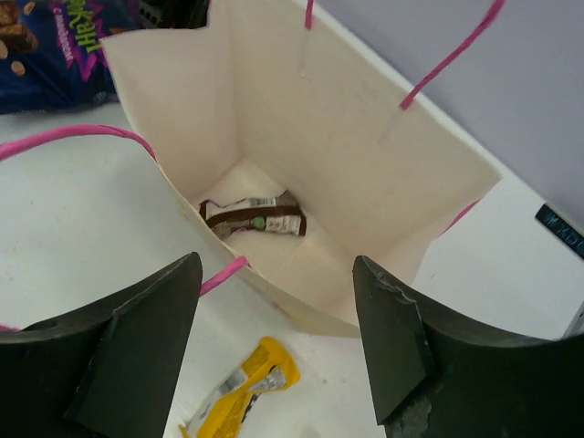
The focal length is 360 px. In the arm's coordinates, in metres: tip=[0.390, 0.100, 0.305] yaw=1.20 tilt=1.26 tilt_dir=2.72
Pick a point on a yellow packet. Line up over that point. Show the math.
Yellow packet: at (270, 370)
Going straight down, the gripper lands at: (248, 327)
Offset right in the image ≈ 0.025 m
Offset up in the image ≈ -0.045 m
Image right, in the arm's axes = (cos(yaw), sin(yaw)) = (cos(1.20), sin(1.20)) = (0.362, 0.932)
Image up, in the arm's axes = (-sin(yaw), cos(yaw)) = (-0.932, 0.362)
Move = offset right · image right + offset up · image up = 0.025 · (0.362, 0.932) + (-0.045) · (-0.932, 0.362) = (0.051, 0.007) m
Goal = tip + move = (0.390, 0.100) + (0.051, 0.007) = (0.441, 0.107) m
Length of the move = √(0.051² + 0.007²) = 0.051 m
Lined up to begin with (within 0.02 m)? 0.051 ≥ 0.02, so no
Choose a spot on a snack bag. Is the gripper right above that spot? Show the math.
Snack bag: at (53, 66)
Going straight down, the gripper lands at: (248, 327)
Offset right in the image ≈ -0.243 m
Offset up in the image ≈ 0.278 m
Image right, in the arm's axes = (cos(yaw), sin(yaw)) = (cos(1.20), sin(1.20)) = (0.362, 0.932)
Image up, in the arm's axes = (-sin(yaw), cos(yaw)) = (-0.932, 0.362)
Move = offset right · image right + offset up · image up = -0.243 · (0.362, 0.932) + 0.278 · (-0.932, 0.362) = (-0.347, -0.126) m
Goal = tip + move = (0.390, 0.100) + (-0.347, -0.126) = (0.043, -0.026) m
Length of the move = √((-0.347)² + (-0.126)²) = 0.369 m
Lined up (within 0.02 m)? 0.369 ≥ 0.02, so no
